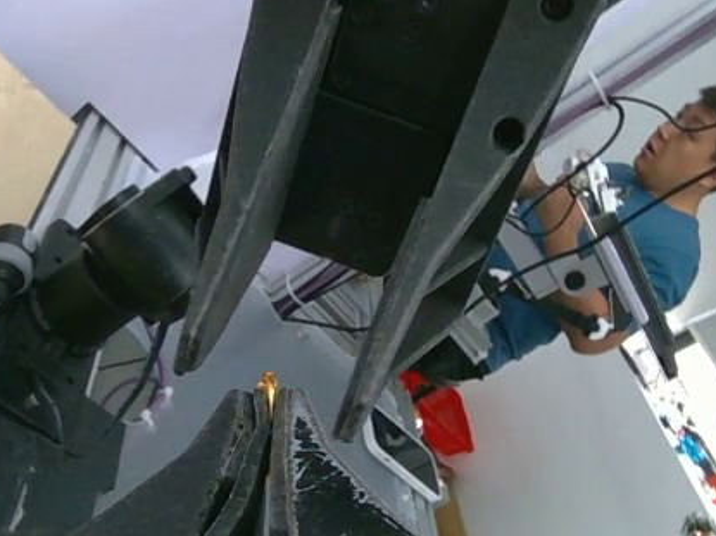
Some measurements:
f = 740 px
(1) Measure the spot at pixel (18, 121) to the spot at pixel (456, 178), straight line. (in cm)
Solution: 56.6
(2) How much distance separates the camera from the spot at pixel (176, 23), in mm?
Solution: 694
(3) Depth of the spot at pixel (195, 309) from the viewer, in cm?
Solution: 16.0
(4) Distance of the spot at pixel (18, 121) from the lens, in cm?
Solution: 63.2
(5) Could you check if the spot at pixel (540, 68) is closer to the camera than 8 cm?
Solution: No.
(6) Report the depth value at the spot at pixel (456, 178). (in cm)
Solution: 17.9
